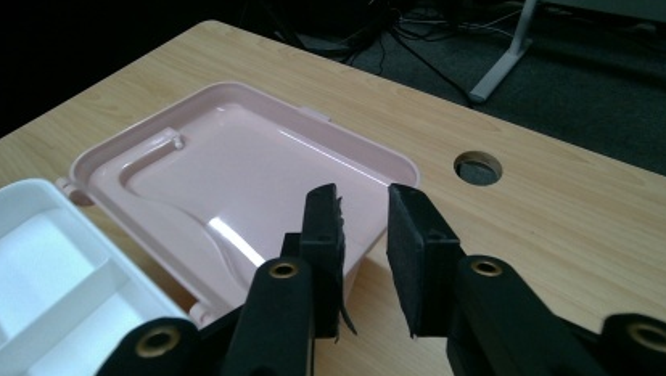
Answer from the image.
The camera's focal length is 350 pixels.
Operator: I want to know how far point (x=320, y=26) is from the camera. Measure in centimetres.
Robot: Roughly 160.9 cm
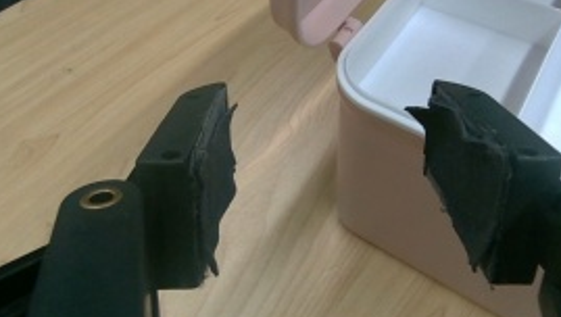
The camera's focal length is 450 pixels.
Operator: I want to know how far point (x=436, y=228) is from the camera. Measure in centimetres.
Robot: Roughly 22.4 cm
